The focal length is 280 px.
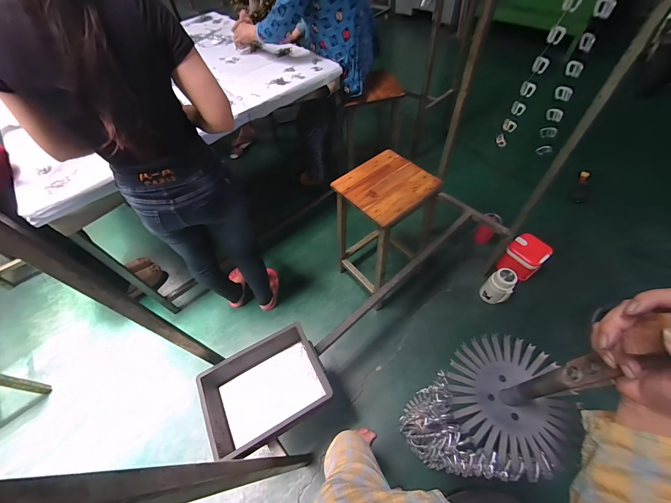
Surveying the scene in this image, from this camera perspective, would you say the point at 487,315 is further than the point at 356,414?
Yes

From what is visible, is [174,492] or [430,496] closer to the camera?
[174,492]

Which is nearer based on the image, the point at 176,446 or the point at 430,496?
the point at 430,496

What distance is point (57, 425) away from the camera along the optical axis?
125.8 centimetres

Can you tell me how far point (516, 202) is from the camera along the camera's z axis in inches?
54.85

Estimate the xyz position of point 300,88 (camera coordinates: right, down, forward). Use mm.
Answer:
(-141, -658, 1144)

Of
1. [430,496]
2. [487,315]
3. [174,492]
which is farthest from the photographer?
[487,315]

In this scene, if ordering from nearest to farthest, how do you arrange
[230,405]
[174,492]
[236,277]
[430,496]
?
1. [174,492]
2. [430,496]
3. [230,405]
4. [236,277]

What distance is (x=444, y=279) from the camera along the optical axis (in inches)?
56.04

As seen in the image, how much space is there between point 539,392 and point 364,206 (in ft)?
2.263

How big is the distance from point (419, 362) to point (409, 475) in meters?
0.408

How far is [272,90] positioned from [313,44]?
1.022 ft

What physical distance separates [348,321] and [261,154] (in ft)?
5.677

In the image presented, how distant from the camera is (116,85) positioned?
0.546 m

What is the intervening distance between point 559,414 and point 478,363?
0.131m

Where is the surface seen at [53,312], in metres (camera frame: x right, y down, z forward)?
(-1.455, 0.318, 1.464)

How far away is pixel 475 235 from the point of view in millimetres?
1434

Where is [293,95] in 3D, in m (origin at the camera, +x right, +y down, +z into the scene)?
(-0.171, -0.633, 1.151)

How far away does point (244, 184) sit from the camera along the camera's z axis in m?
2.237

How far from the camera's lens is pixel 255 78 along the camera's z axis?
1.174 m

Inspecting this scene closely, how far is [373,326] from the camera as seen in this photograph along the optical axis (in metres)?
1.336

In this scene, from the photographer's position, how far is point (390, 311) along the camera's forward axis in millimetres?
1365

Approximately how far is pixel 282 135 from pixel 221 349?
1690 millimetres
